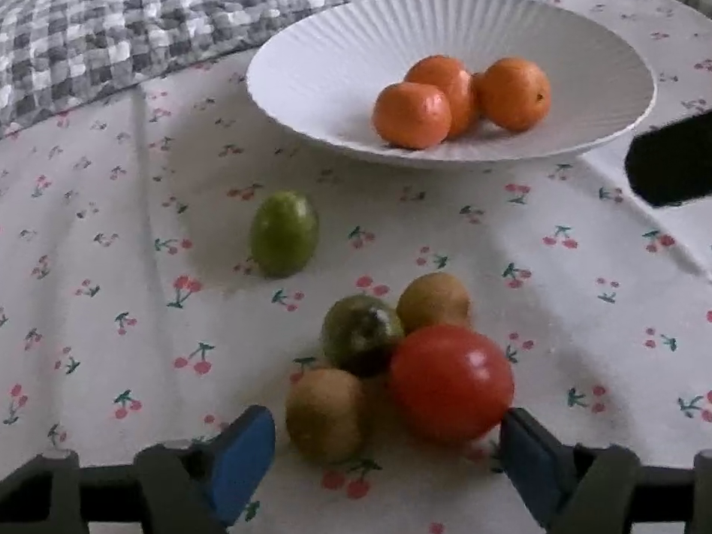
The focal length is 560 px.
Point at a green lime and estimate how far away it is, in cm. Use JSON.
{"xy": [282, 230], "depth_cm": 21.4}
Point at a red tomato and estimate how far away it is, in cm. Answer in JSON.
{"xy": [450, 383], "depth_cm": 15.4}
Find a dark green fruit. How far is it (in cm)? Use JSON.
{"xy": [362, 333], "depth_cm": 17.2}
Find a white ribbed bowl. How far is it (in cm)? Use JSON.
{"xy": [321, 82], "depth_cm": 29.7}
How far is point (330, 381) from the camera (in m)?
0.164
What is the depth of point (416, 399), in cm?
15.6
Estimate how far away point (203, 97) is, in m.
0.341
